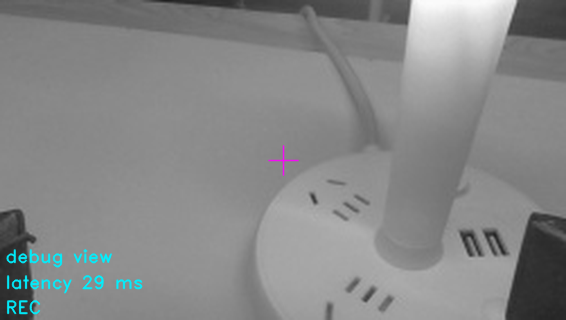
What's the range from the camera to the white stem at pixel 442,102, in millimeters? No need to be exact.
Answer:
142
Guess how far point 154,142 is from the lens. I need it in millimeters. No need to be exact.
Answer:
292
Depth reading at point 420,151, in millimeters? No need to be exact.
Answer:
154
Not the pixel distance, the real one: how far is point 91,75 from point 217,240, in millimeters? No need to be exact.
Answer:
195
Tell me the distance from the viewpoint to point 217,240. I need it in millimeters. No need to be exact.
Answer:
233
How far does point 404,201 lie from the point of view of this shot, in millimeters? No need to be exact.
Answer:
168
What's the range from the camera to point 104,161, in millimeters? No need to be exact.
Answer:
278
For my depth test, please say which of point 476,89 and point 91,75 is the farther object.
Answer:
point 91,75
